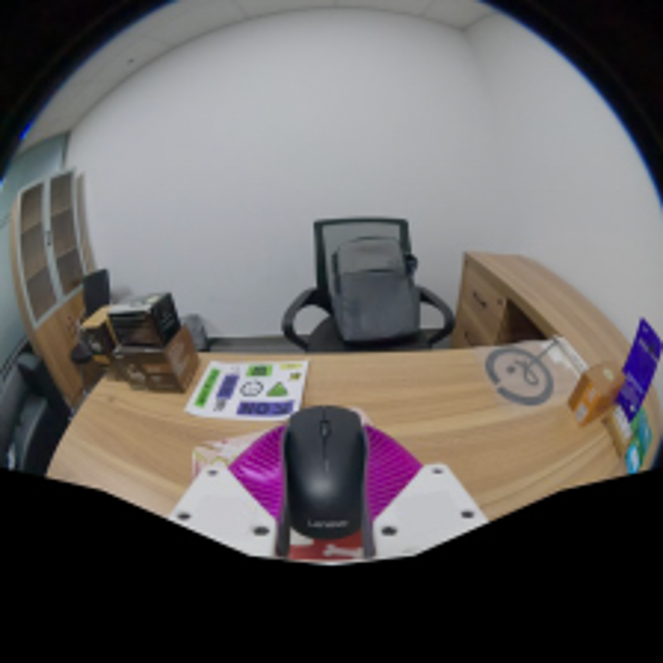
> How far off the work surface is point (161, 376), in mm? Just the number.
41
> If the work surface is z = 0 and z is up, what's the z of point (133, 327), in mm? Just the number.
139
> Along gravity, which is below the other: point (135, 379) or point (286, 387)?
point (286, 387)
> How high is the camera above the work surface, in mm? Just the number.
298
